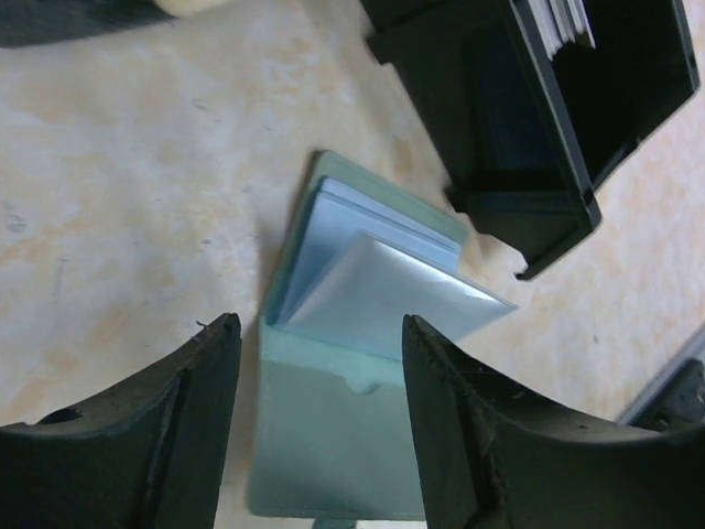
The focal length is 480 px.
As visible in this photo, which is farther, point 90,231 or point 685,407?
point 685,407

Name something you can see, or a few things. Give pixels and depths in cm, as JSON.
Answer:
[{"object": "sage-green card holder", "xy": [331, 440], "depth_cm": 19.7}, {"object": "pale silvery card", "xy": [386, 291], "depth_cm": 19.2}, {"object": "light blue card", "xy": [343, 222], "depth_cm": 22.2}, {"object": "black box", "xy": [497, 122], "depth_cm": 21.0}]

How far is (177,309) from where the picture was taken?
18.8cm

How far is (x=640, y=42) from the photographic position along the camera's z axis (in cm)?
25.3

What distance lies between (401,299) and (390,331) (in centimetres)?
2.2

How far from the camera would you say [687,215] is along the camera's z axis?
0.46 meters

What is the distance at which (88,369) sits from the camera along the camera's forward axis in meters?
0.17

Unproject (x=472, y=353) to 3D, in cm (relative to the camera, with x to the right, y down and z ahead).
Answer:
(7.3, 5.4, 29.7)

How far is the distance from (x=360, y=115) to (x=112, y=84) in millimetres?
112

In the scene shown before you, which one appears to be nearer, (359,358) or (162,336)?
(162,336)

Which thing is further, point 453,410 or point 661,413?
point 661,413

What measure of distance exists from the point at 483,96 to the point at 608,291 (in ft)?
0.82

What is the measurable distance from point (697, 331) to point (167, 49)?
1.797 feet

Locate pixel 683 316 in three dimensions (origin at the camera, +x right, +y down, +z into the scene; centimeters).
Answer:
(31.7, 5.0, 47.5)

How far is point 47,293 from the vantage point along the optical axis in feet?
0.53

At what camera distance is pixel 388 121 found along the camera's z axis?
0.24 m

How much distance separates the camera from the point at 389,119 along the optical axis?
24.1 centimetres

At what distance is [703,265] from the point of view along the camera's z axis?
49.0 centimetres
